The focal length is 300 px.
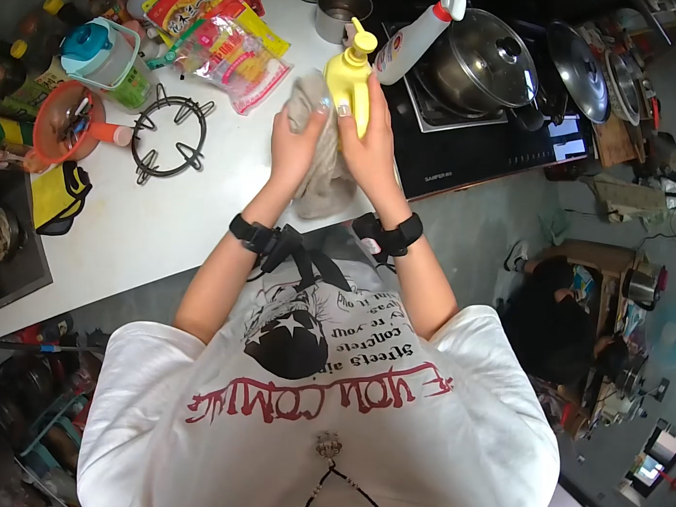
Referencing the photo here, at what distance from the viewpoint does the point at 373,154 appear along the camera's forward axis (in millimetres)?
330

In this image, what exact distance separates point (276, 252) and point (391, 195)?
0.556ft

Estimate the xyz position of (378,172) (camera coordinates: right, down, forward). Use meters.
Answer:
(0.048, -0.094, 0.338)

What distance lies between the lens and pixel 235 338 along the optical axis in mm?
328

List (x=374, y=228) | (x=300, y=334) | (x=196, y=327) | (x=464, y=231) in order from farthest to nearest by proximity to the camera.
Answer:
1. (x=464, y=231)
2. (x=374, y=228)
3. (x=196, y=327)
4. (x=300, y=334)

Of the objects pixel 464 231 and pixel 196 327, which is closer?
pixel 196 327

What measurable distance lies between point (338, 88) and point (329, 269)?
277 mm

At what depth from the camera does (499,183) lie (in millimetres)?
1538

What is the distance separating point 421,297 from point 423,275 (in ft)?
0.10

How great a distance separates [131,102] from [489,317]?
66.3 cm

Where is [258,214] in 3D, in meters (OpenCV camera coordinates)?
(-0.098, -0.048, 0.356)

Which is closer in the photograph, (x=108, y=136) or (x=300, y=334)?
(x=300, y=334)

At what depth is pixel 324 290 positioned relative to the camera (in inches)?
13.93

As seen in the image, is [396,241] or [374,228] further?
[374,228]

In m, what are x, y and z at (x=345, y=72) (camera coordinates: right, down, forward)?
(0.013, -0.242, 0.346)

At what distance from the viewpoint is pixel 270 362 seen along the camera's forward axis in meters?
0.23

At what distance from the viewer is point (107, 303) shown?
115.2cm

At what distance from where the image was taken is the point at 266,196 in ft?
1.17

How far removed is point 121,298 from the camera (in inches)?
45.80

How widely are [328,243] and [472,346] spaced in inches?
24.97

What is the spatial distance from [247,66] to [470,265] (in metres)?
1.48

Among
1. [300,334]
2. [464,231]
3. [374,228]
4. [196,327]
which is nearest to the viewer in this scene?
[300,334]

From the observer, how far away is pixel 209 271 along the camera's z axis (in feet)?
1.11
